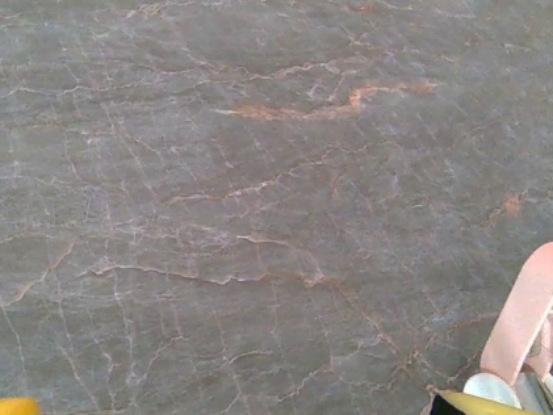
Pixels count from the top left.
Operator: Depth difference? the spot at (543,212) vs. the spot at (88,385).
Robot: Close to 170mm.
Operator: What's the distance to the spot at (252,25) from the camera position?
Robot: Somewhere near 335mm.
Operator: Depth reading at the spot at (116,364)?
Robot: It's about 172mm away.
